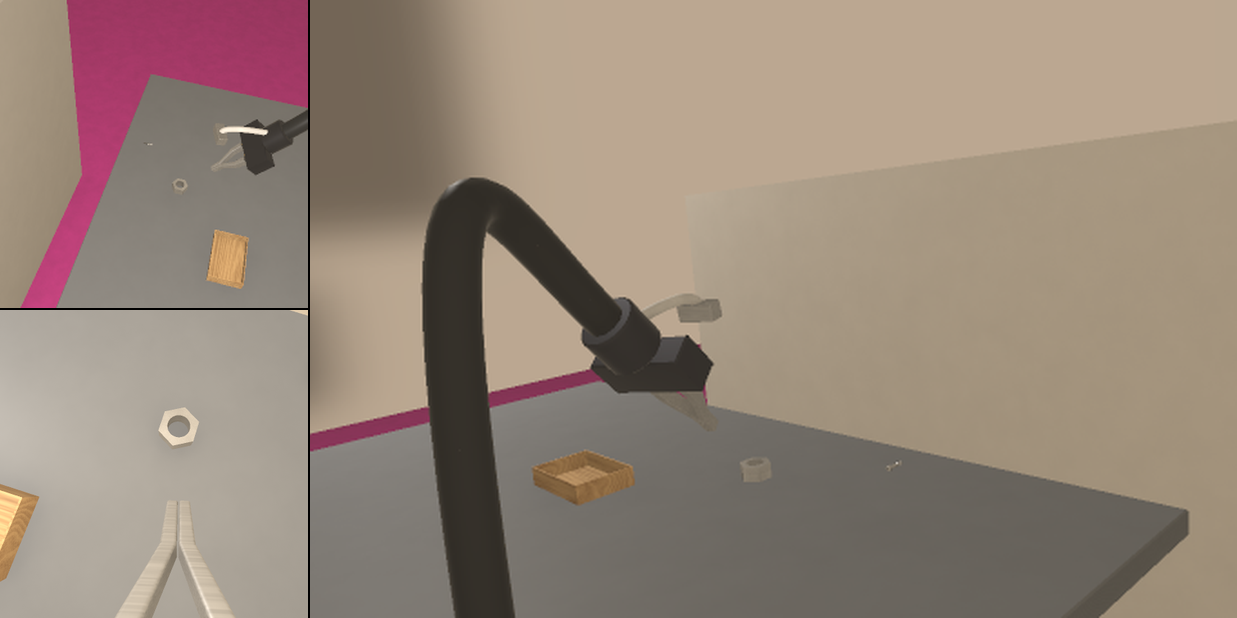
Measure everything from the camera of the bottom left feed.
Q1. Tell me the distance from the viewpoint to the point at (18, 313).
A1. 26.4 centimetres

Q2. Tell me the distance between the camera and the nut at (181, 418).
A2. 22.0 centimetres

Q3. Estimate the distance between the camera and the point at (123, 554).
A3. 21.8 centimetres

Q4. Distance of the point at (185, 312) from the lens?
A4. 25.1 centimetres

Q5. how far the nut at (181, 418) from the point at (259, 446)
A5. 9.7 centimetres

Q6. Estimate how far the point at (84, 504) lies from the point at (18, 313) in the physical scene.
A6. 25.5 centimetres

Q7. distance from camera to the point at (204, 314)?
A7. 25.0 centimetres

